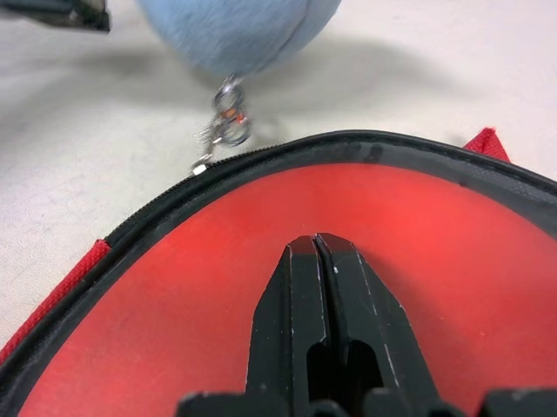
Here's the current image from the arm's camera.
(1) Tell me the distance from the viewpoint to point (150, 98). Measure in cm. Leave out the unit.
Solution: 17.4
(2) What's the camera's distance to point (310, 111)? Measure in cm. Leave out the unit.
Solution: 16.3
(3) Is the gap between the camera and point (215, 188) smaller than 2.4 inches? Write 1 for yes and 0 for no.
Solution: 0
